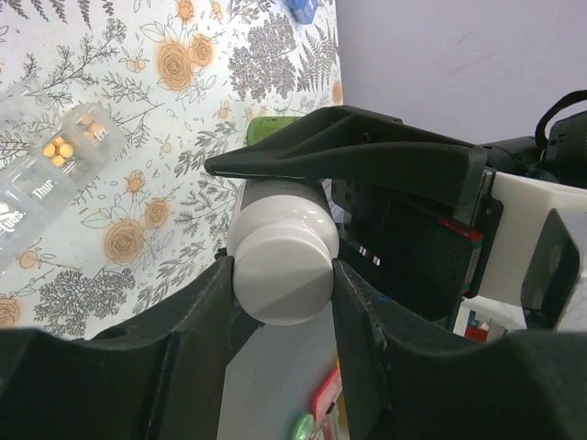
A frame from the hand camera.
the small green bottle located at (261, 127) L/R of the jaws: Left.
the small green bottle located at (261, 127) forward separation from the jaw tips along the approach axis: 285 mm.
gap fingertips the white round cap: 15 mm.
distance from camera to the white bottle located at (282, 242): 131 mm.
